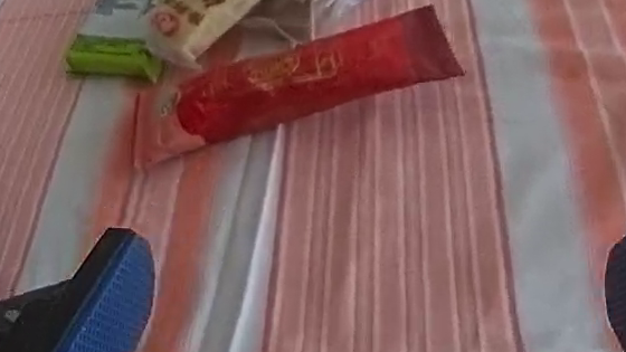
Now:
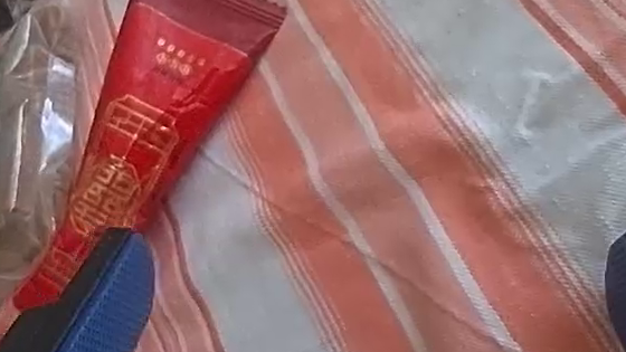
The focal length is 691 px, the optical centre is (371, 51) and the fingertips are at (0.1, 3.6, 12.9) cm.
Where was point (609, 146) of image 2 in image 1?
out of view
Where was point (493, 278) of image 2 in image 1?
out of view
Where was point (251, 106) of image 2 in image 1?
[552, 8]
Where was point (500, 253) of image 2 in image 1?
out of view
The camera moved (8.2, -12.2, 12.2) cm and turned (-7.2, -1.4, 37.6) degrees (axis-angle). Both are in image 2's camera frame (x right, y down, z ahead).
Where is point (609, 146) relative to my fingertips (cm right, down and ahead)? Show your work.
Match in image 1: out of view, so can't triangulate
Estimated depth ≈ 12.8 cm
Right of the camera ≈ 4.6 cm
Down from the camera ≈ 1.9 cm
Offset = (right, down, depth) − fingertips = (4.6, 1.9, 12.8) − (0.1, 3.6, 12.9) = (4.5, -1.7, -0.1) cm
Would closing now pinch that exact spot? maybe
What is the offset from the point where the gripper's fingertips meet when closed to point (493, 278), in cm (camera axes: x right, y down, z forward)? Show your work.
Match in image 1: out of view, so can't triangulate
Estimated depth ≈ 13.0 cm
Right of the camera ≈ 2.4 cm
Down from the camera ≈ 4.5 cm
Offset = (right, down, depth) − fingertips = (2.4, 4.5, 13.0) − (0.1, 3.6, 12.9) = (2.3, 0.9, 0.1) cm
Would closing now pinch that exact spot? maybe
